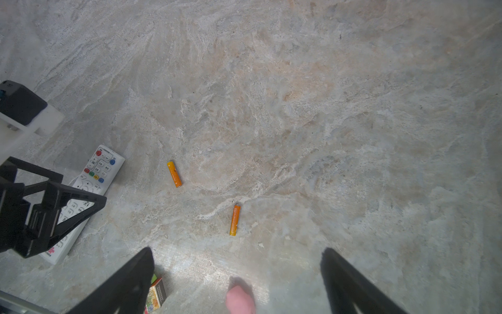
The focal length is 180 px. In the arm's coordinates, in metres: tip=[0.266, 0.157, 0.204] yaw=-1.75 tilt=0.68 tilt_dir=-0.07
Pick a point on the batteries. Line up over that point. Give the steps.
Batteries: at (234, 220)
Going straight down, the gripper lands at: (246, 216)
Error right in the picture ≈ -0.016 m
Error up in the picture ≈ -0.005 m
Picture right, in the arm's axes = (cos(yaw), sin(yaw)) = (cos(-1.75), sin(-1.75)) = (-0.178, -0.984)
Picture up, in the arm's axes = (-sin(yaw), cos(yaw)) = (0.984, -0.178)
Move = error right · picture right + error up · picture up = -0.016 · (-0.178, -0.984) + (-0.005) · (0.984, -0.178) = (-0.002, 0.017) m
Target = tip + move = (0.266, 0.157) + (-0.002, 0.017) = (0.264, 0.174) m
Distance to move = √((-0.002)² + 0.017²) = 0.017 m
Lined up already (within 0.02 m)? 0.017 < 0.02, so yes
